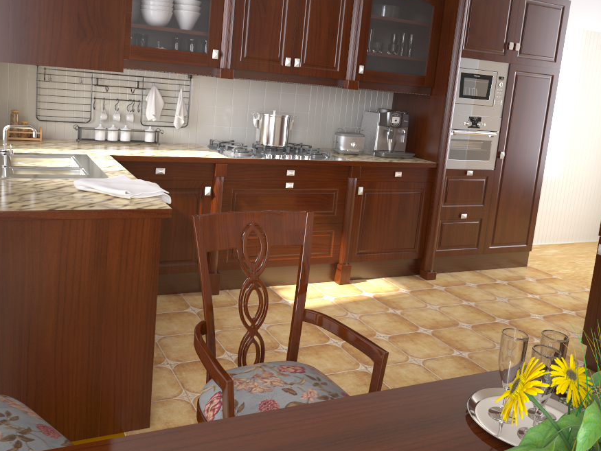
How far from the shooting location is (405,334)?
329 centimetres

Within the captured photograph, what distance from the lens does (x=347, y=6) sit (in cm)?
367

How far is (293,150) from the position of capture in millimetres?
4008

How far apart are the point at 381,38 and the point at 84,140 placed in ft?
6.40

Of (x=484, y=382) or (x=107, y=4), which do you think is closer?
(x=484, y=382)

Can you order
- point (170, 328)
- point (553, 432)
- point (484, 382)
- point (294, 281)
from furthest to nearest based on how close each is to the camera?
point (294, 281)
point (170, 328)
point (484, 382)
point (553, 432)

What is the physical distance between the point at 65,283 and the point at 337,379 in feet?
4.24

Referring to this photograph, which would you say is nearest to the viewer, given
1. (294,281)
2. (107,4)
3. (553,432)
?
(553,432)

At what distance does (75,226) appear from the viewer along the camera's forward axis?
194 cm

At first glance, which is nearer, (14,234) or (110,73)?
(14,234)

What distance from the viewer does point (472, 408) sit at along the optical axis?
3.48 feet

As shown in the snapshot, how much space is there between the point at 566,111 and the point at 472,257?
188 cm

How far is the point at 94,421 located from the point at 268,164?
185cm

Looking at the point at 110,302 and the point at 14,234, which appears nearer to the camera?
the point at 14,234

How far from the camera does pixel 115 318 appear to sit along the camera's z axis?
2.08 metres

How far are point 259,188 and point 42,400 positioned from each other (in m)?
1.85

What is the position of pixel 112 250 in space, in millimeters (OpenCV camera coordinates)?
(-621, 81, 2012)

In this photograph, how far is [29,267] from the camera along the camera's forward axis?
1.91 m

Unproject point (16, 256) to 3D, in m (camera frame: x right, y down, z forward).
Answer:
(-0.88, 0.10, 1.88)

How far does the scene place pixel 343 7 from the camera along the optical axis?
3.67 m

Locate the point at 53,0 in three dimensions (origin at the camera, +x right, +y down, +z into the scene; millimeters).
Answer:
(-739, -672, 1753)

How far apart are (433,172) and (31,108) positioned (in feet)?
8.47

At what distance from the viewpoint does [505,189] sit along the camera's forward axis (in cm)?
450
